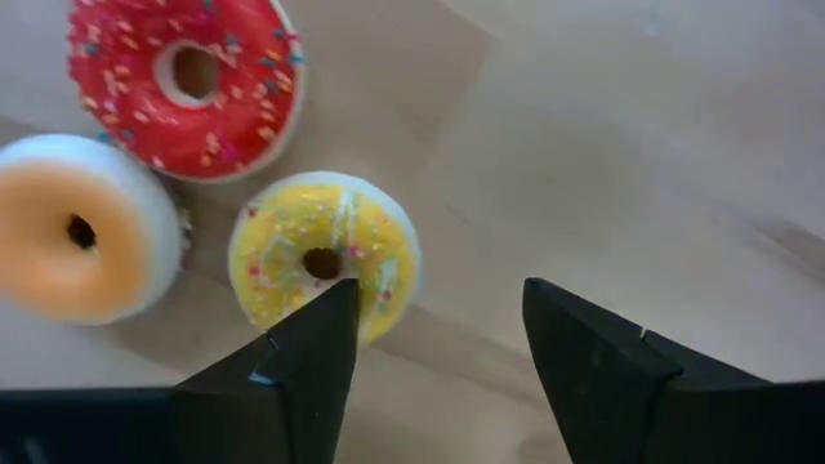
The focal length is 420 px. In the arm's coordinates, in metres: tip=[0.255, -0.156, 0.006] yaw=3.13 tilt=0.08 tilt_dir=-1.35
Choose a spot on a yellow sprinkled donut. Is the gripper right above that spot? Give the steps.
Yellow sprinkled donut: at (324, 253)
Where the gripper would land: (447, 278)
Error right in the picture: about -0.034 m
Error up in the picture: about 0.012 m
Picture right, in the arm's axes = (cos(yaw), sin(yaw)) = (cos(3.13), sin(3.13)) = (-1.000, 0.012)
Picture up, in the arm's axes = (-sin(yaw), cos(yaw)) = (-0.012, -1.000)
Move = error right * picture right + error up * picture up = -0.034 * (-1.000, 0.012) + 0.012 * (-0.012, -1.000) = (0.034, -0.012) m
New position = tip + move = (0.255, -0.156) + (0.034, -0.012) = (0.289, -0.168) m
Length of the move = sqrt(0.034^2 + (-0.012)^2) = 0.036 m
Lined up (within 0.02 m)? 0.036 >= 0.02, so no
